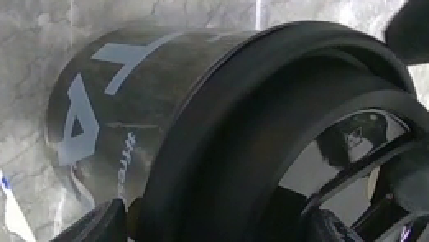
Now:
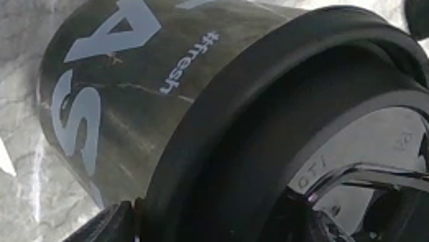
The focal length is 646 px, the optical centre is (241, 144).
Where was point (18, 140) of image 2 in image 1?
[38, 211]
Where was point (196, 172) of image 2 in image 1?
moved
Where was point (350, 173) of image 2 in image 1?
moved
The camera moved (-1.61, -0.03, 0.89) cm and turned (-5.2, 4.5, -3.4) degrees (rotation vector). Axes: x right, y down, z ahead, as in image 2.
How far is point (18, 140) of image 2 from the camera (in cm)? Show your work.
In image 1: (38, 211)
Lens distortion: small
Corrected for the turn = (38, 211) rotated by (5.2, -4.5, 3.4) degrees = (-20, 139)
Parallax in x = -20 - 18 = -38 px
Pixels from centre = -20 - 241 = -261 px
Depth = (focal length * move right - pixels from centre * move ahead) / parallax = (646 * (-1.61) - (-261) * 0.89) / (-38) = (-1040.06 - (-232.29)) / (-38) = -807.77 / (-38) = 21.3 cm
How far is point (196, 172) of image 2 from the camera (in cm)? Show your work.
In image 1: it moved, so can't triangulate
Depth by eye: about 12.7 cm
